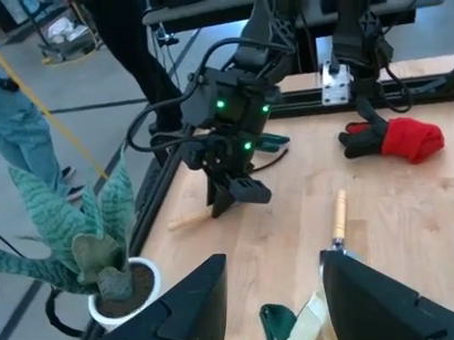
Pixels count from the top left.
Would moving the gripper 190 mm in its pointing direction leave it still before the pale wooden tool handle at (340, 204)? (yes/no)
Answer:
yes
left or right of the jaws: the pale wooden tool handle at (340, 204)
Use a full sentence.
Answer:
From the hand's current position, the pale wooden tool handle at (340, 204) is to the right.
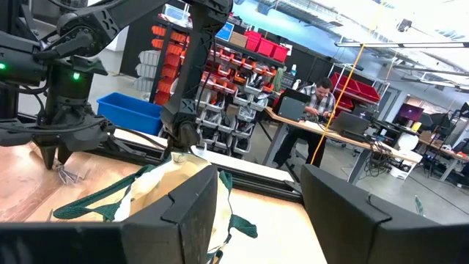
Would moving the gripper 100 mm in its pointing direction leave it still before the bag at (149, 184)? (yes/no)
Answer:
yes
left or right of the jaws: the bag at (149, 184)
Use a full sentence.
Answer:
From the hand's current position, the bag at (149, 184) is to the left.
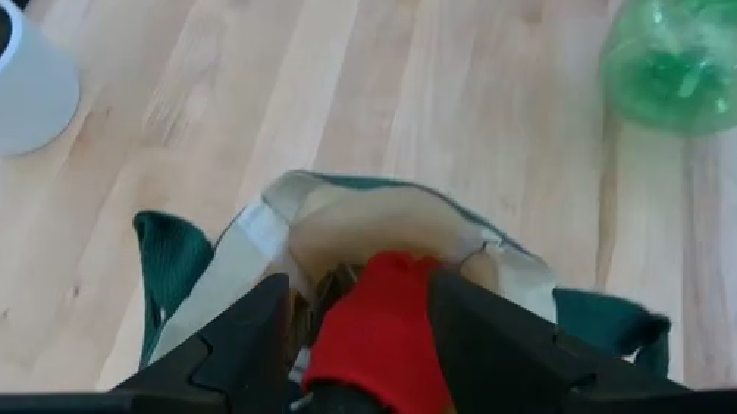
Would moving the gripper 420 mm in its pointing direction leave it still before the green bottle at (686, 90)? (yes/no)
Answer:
no
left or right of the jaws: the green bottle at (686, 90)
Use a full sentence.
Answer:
From the hand's current position, the green bottle at (686, 90) is to the right.
